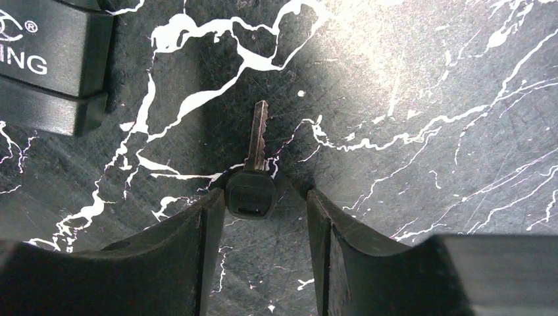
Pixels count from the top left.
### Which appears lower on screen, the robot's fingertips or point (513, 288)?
point (513, 288)

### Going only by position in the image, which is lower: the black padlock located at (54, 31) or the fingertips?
the fingertips

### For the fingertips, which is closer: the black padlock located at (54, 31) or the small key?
the small key

